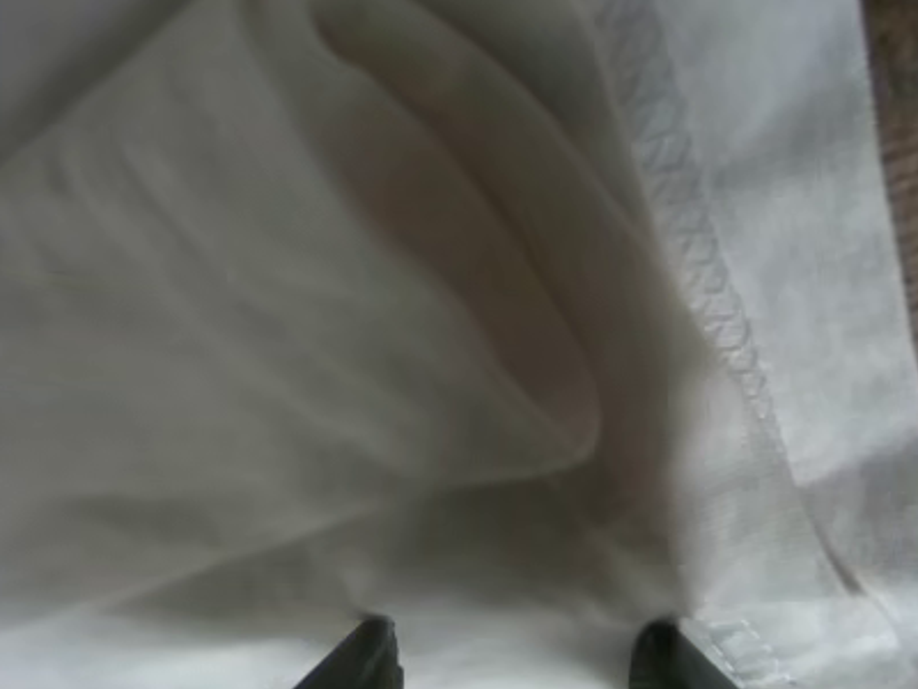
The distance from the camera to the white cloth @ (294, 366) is 81 millimetres.
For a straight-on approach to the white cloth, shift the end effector 24 millimetres to the left and 40 millimetres up.
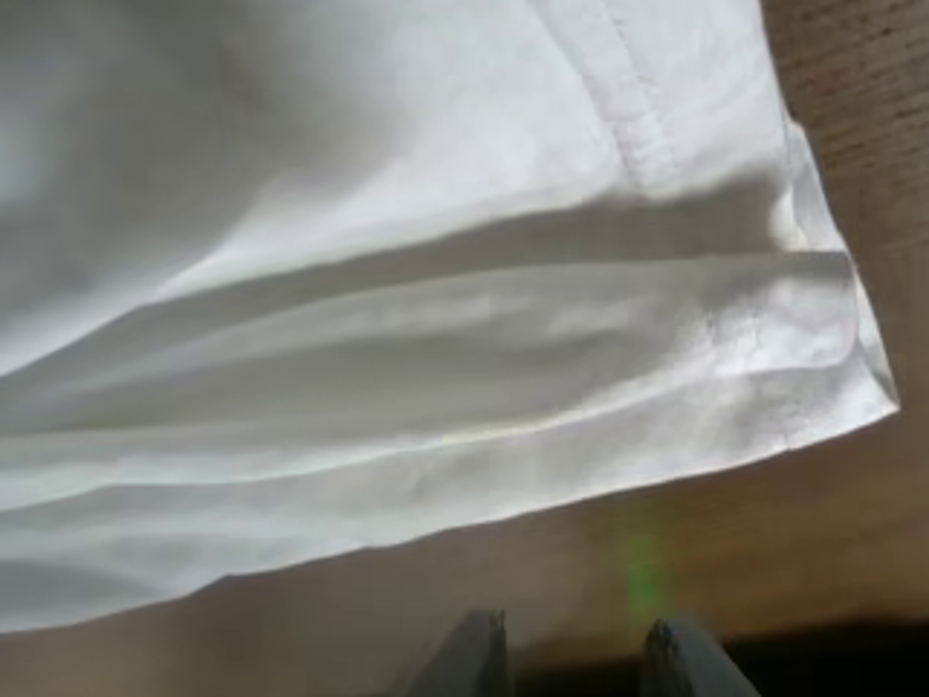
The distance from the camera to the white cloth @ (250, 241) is 130 millimetres.
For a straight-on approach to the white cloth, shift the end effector 45 millimetres to the left and 26 millimetres up.
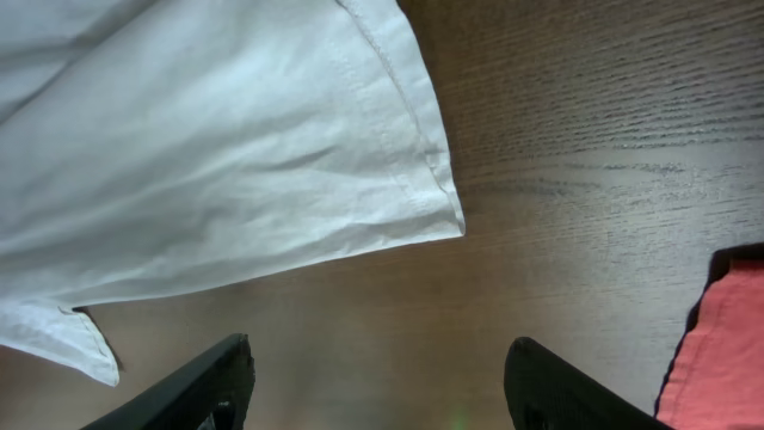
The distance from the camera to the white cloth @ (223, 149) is 213 millimetres.
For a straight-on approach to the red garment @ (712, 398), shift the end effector 229 millimetres to the right and 154 millimetres down.
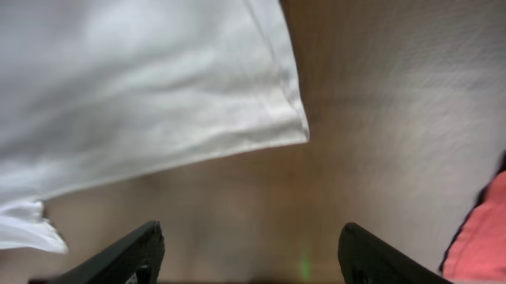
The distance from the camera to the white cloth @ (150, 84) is 182 millimetres.
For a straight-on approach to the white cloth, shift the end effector 72 millimetres to the left and 33 millimetres up.
